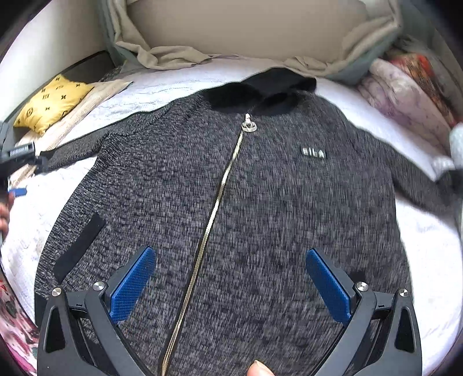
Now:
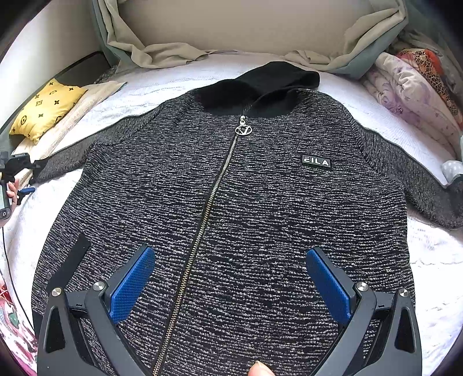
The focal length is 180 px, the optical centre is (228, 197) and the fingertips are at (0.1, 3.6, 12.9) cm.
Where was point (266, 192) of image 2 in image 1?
[271, 176]
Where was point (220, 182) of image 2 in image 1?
[231, 167]
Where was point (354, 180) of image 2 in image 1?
[347, 169]
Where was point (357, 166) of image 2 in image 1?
[349, 157]
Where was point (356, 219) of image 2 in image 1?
[351, 207]
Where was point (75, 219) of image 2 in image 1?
[89, 200]
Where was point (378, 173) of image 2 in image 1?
[369, 164]
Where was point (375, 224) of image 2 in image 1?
[368, 212]
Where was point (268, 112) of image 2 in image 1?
[271, 112]
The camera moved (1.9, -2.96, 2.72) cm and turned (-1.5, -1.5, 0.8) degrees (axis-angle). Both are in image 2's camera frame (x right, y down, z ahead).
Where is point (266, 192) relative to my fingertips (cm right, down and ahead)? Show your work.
Match in image 1: (271, 176)
Lens distortion: small
Without the rotation = (271, 176) rotated by (1.5, 1.5, -0.8) degrees = (276, 170)
Parallax in y = 170 - 192 = -22 px
Pixels from centre = 170 - 197 = -27 px
Depth = (focal length * move down - pixels from centre * move ahead) / parallax = (180 * (-2.96) - (-27) * 2.72) / (-22) = (-532.8 - (-73.44)) / (-22) = -459.36 / (-22) = 20.9 cm
Right of the camera = (x - centre x) * depth / focal length = (266 - 228) * 20.9 / 180 = 4.4 cm
Down from the camera = (y - centre y) * depth / focal length = (192 - 197) * 20.9 / 180 = -0.6 cm
From the fingertips = (right, down, depth) - fingertips = (4.4, -0.6, 20.9) - (0.1, 3.6, 12.9) = (4.3, -4.2, 8.0) cm
If I closed now, would that point be between the fingertips? no
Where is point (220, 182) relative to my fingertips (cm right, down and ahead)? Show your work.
Match in image 1: (231, 167)
Lens distortion: small
Without the rotation = (231, 167) rotated by (1.5, 1.5, -0.8) degrees = (235, 162)
Parallax in y = 162 - 182 = -20 px
Pixels from centre = 162 - 197 = -35 px
Depth = (focal length * move down - pixels from centre * move ahead) / parallax = (180 * (-2.96) - (-35) * 2.72) / (-20) = (-532.8 - (-95.2)) / (-20) = -437.6 / (-20) = 21.9 cm
Right of the camera = (x - centre x) * depth / focal length = (220 - 228) * 21.9 / 180 = -1.0 cm
Down from the camera = (y - centre y) * depth / focal length = (182 - 197) * 21.9 / 180 = -1.8 cm
From the fingertips = (right, down, depth) - fingertips = (-1.0, -1.8, 21.9) - (0.1, 3.6, 12.9) = (-1.1, -5.4, 9.0) cm
If I closed now, would that point be between the fingertips? no
